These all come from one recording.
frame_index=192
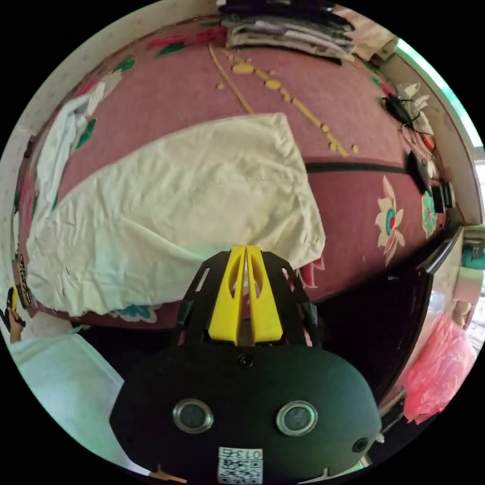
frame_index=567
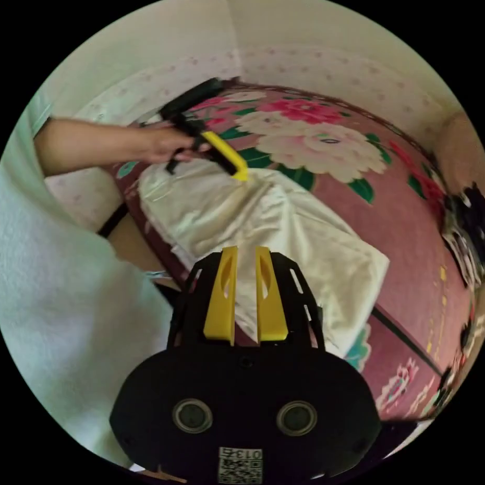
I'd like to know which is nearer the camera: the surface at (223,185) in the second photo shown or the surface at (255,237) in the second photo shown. the surface at (255,237) in the second photo shown
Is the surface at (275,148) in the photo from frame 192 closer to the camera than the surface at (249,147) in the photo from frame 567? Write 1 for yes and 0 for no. 1
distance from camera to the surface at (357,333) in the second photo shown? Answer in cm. 23.9cm
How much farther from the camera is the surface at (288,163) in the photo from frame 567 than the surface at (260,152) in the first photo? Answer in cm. 28.2cm
